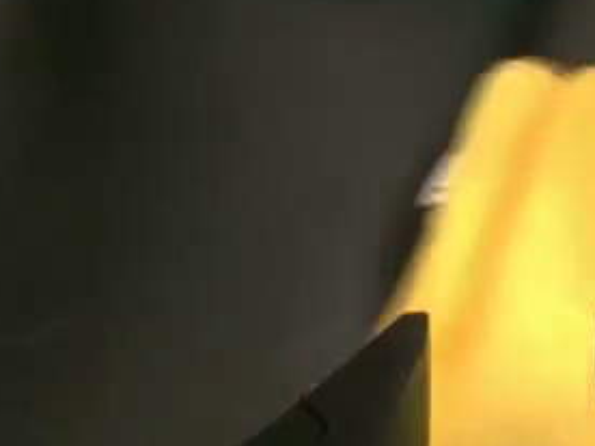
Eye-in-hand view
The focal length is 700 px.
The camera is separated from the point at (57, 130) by 8.5 inches.
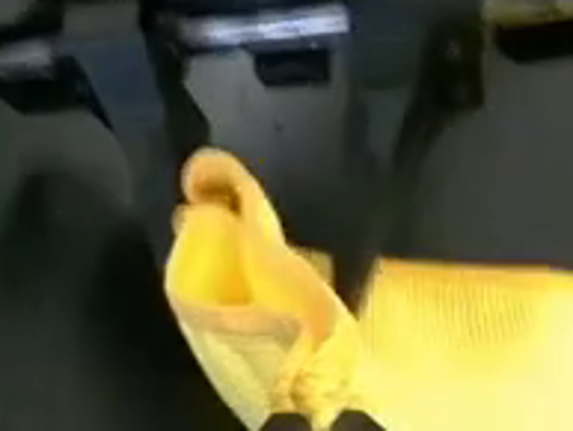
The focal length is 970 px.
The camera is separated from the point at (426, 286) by 10.5 inches.
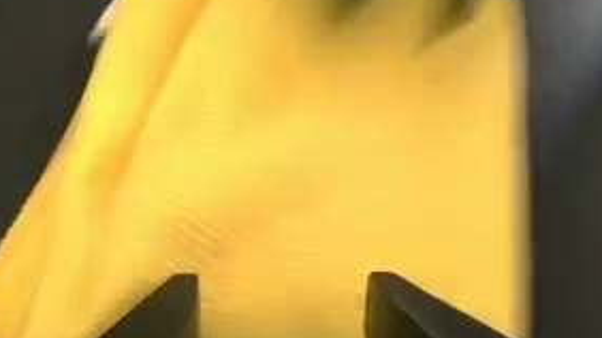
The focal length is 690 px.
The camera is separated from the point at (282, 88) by 6.5 inches.
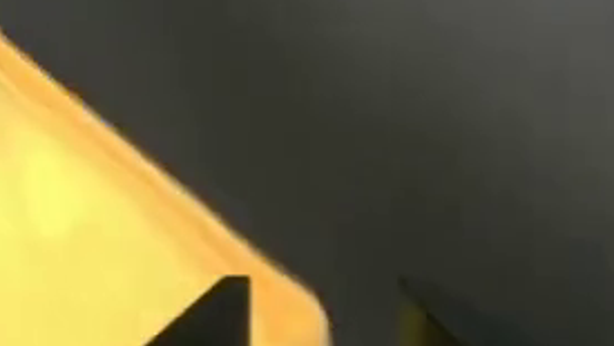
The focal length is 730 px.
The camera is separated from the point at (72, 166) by 8.6 inches.
